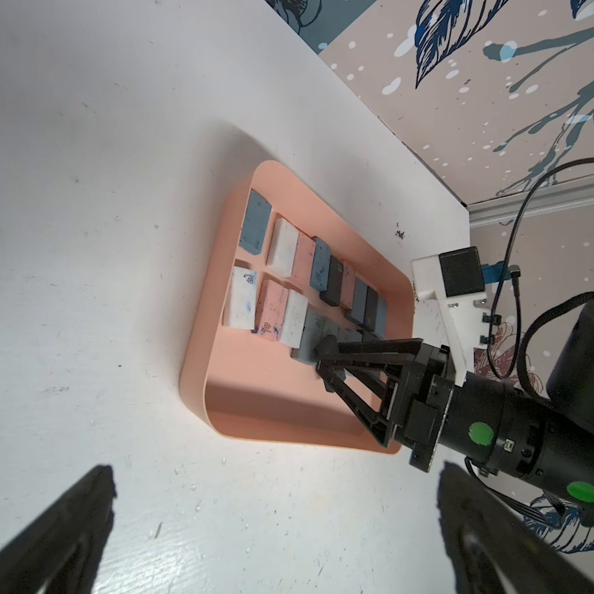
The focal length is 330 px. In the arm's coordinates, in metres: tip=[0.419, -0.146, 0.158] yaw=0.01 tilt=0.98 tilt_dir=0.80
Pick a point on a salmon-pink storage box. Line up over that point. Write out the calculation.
Salmon-pink storage box: at (197, 360)
Going straight down, the gripper lands at: (98, 414)
Offset right in the picture ≈ 0.051 m
Offset up in the picture ≈ 0.027 m
Picture right, in the arm's axes = (cos(yaw), sin(yaw)) = (cos(0.01), sin(0.01)) = (1.000, 0.010)
Picture up, in the arm's axes = (-sin(yaw), cos(yaw)) = (-0.010, 1.000)
Move = offset right × picture right + offset up × picture up = 0.051 × (1.000, 0.010) + 0.027 × (-0.010, 1.000) = (0.051, 0.028) m
New position = tip + move = (0.419, -0.146) + (0.051, 0.028) = (0.470, -0.118) m
Distance to move = √(0.051² + 0.028²) = 0.058 m
Lined up before moving (within 0.02 m)? 0.058 ≥ 0.02, so no
